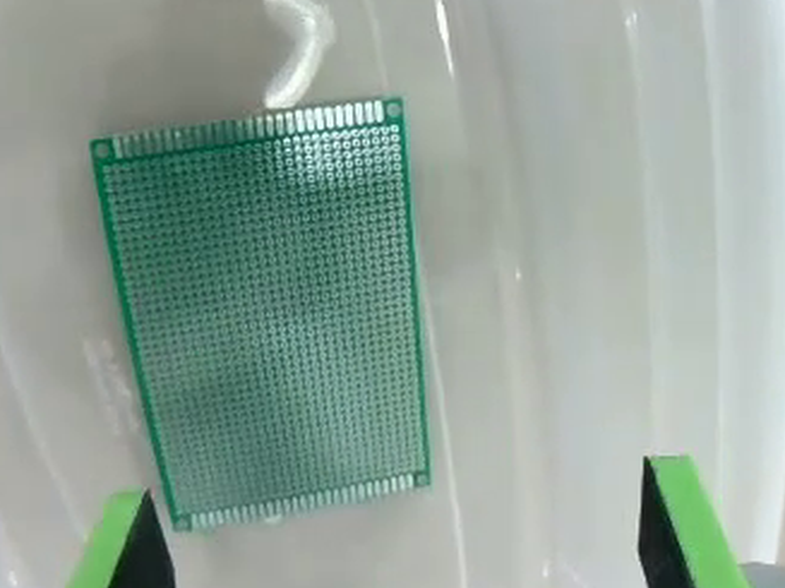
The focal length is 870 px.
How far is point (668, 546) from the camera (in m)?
0.12
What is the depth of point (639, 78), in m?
0.17
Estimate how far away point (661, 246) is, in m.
0.18
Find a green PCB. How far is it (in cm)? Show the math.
Pixel: (265, 315)
Opposite edges: (129, 338), (418, 293)
Apparent size = √((418 - 129)² + (338 - 293)²) = 292 px
Actual size ≈ 8.0 cm
Depth = focal length × actual size / apparent size = 870 × 8.0 / 292 = 23.8 cm
